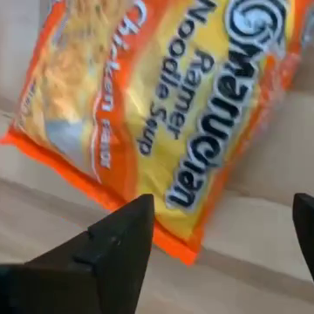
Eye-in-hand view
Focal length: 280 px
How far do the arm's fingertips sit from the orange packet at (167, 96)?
Estimated at 48 mm.
